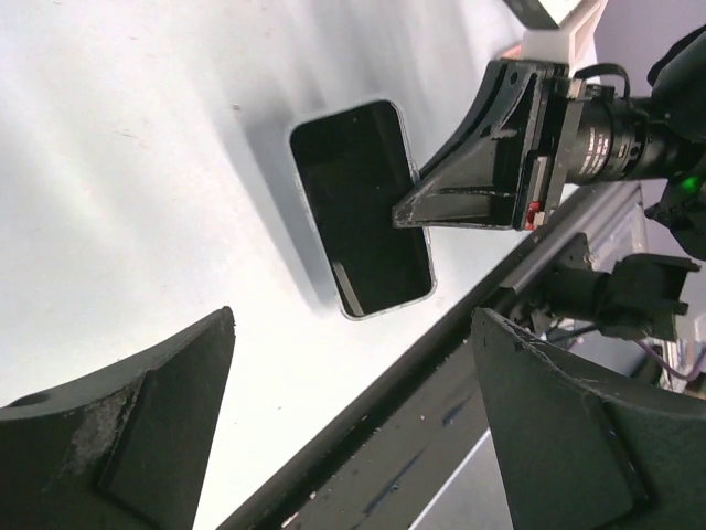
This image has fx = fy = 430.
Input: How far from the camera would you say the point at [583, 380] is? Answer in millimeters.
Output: Its depth is about 84 millimeters.
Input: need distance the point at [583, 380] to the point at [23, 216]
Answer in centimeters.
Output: The distance is about 26.0 centimeters.
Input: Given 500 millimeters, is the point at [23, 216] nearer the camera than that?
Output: yes
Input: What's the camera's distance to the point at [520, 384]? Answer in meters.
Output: I'd say 0.105 meters.
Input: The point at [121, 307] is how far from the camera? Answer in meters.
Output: The camera is 0.252 meters from the point at [121, 307].
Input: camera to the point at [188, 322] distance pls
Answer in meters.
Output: Roughly 0.276 meters from the viewpoint.
